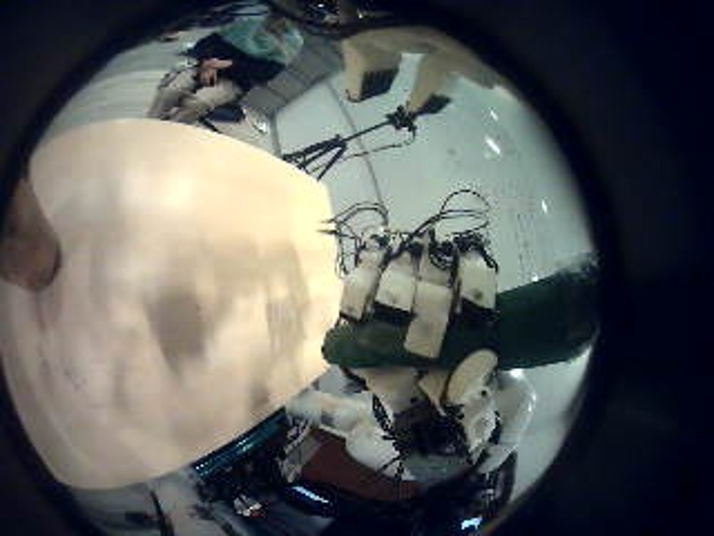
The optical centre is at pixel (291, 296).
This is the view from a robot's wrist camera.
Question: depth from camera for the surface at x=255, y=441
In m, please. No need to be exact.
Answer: 0.39 m.

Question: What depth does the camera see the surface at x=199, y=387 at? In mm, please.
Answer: About 269 mm from the camera.

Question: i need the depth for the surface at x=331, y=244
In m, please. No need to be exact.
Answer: 0.69 m.

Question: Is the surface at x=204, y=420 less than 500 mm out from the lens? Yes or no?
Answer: yes

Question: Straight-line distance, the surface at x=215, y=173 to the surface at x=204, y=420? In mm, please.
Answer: ~548 mm

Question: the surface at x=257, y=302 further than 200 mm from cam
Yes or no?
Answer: yes

